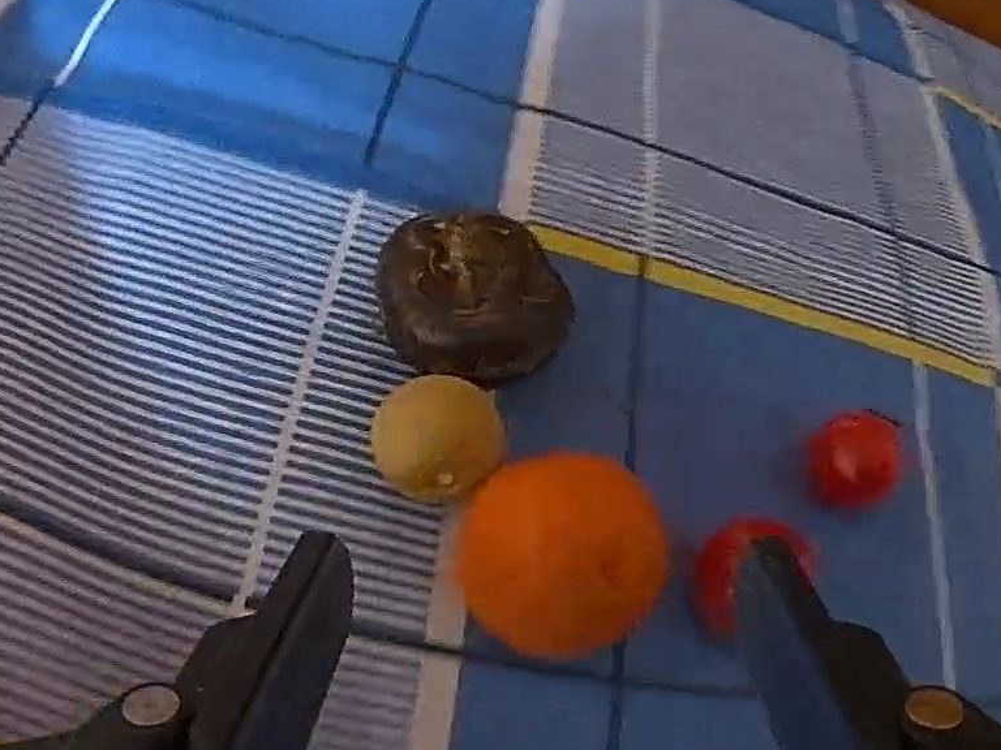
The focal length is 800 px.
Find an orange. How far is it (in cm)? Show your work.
Location: (559, 543)
Edge pixels: (463, 594), (657, 514)
Size in the image = sqrt((657 - 463)**2 + (594 - 514)**2) = 210 px
Actual size ~ 3.8 cm
Distance = focal length * actual size / size in the image = 800 * 3.8 / 210 = 14.5 cm
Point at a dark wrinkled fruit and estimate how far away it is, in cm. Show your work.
Location: (472, 296)
Edge pixels: (380, 310), (565, 288)
Size in the image = sqrt((565 - 380)**2 + (310 - 288)**2) = 186 px
Actual size ~ 4.1 cm
Distance = focal length * actual size / size in the image = 800 * 4.1 / 186 = 17.6 cm
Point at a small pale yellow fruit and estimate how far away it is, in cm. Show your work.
Location: (435, 438)
Edge pixels: (390, 483), (483, 390)
Size in the image = sqrt((483 - 390)**2 + (483 - 390)**2) = 132 px
Actual size ~ 2.6 cm
Distance = focal length * actual size / size in the image = 800 * 2.6 / 132 = 15.8 cm
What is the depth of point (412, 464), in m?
0.149
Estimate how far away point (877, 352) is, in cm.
22.8
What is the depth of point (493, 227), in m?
0.178
